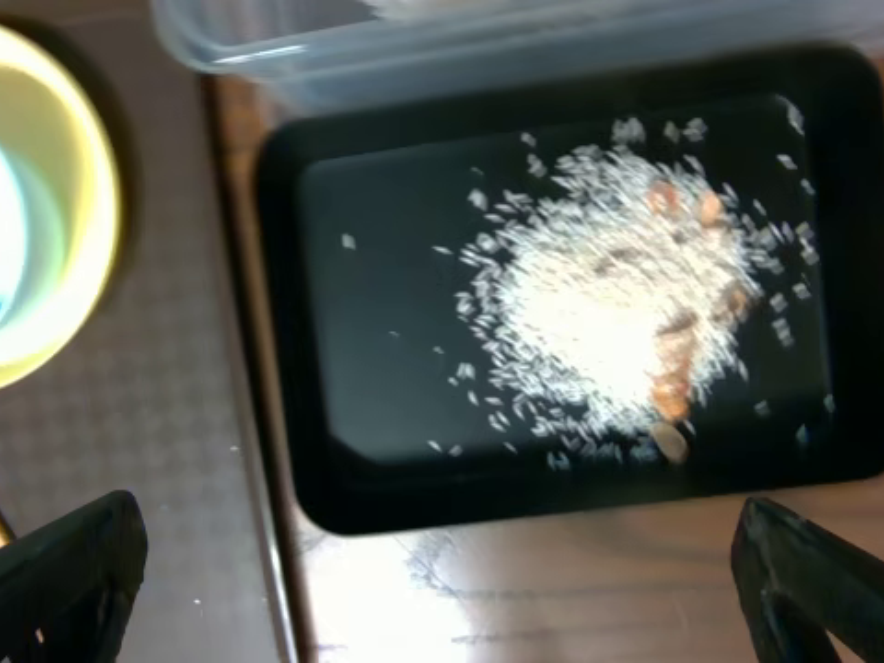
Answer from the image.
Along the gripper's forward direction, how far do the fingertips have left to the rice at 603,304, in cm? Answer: approximately 20.0 cm
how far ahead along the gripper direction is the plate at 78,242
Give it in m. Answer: approximately 0.223 m
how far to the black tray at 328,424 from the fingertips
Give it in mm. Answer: approximately 218 mm
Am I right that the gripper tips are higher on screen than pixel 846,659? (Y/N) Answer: Y
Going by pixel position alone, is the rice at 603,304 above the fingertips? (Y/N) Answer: Y
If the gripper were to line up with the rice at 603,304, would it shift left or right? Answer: right
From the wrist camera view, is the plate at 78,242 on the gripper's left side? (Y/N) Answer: Y
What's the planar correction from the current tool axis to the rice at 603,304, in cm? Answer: 8.3 cm right, then 4.0 cm down
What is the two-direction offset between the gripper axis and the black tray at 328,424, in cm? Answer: 5.3 cm left, then 10.0 cm down
